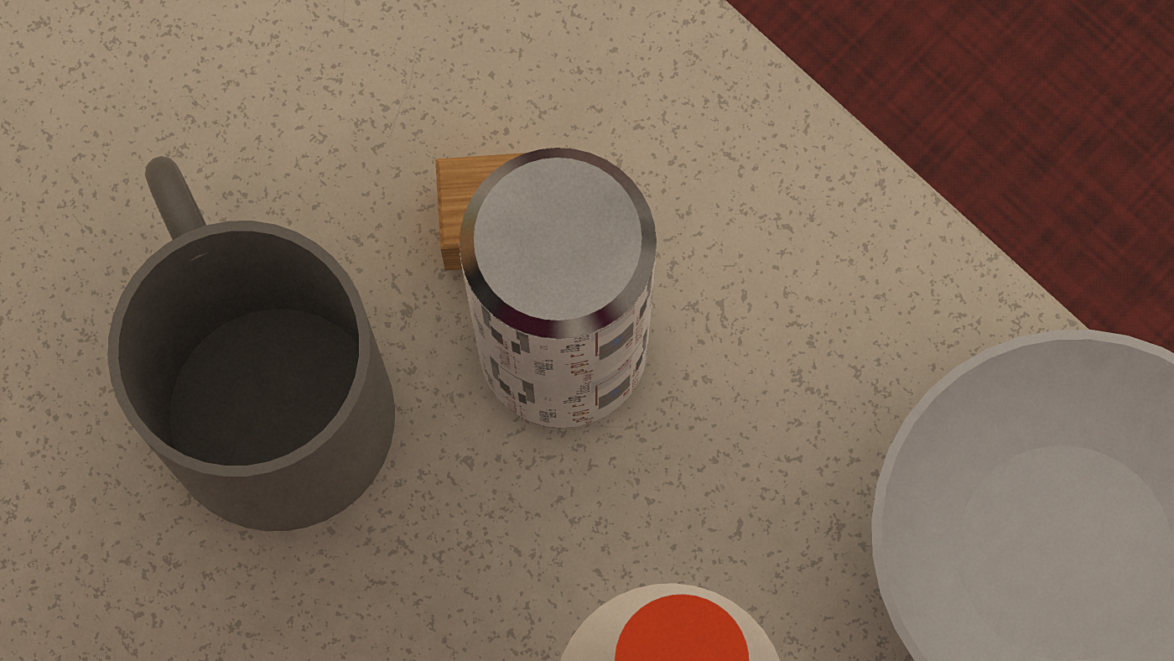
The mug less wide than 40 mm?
no

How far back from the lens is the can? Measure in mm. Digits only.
728

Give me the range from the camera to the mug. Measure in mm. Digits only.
857

